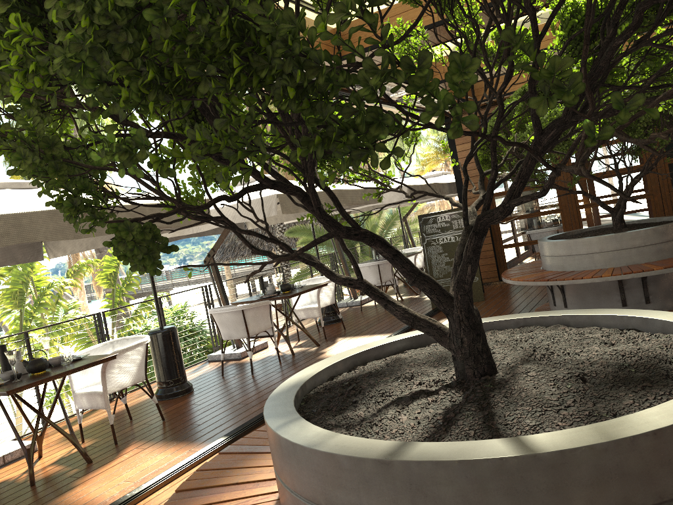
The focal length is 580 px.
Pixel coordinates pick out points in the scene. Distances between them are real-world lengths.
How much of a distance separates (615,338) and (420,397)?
811 millimetres

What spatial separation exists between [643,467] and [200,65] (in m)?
1.21

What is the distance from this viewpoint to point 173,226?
4.55 meters

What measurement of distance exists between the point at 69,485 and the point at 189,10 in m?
4.19

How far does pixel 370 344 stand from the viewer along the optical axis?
2.73 meters

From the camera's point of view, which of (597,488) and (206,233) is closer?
(597,488)

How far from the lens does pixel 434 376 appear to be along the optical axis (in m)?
2.00

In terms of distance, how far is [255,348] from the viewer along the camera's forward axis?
7.74m

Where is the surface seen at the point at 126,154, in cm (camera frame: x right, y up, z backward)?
(-34, 14, -96)

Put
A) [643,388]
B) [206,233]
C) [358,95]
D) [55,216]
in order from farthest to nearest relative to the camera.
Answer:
[206,233] > [55,216] > [643,388] > [358,95]

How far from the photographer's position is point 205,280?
4284 centimetres

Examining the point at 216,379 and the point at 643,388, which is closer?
the point at 643,388

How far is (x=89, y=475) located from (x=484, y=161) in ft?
16.7

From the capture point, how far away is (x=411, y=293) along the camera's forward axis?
10.7 m

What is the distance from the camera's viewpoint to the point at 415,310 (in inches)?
345

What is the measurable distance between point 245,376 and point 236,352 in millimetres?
1105

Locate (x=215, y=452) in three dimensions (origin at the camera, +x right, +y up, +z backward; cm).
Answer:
(-86, -150, -414)

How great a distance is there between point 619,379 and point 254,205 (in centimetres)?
466

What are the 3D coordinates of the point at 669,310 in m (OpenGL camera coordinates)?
(3.28, -0.68, -5.73)

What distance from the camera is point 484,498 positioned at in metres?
1.29

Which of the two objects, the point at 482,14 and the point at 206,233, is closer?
the point at 482,14

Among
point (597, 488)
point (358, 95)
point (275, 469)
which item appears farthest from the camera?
point (275, 469)

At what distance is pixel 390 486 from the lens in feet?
4.53
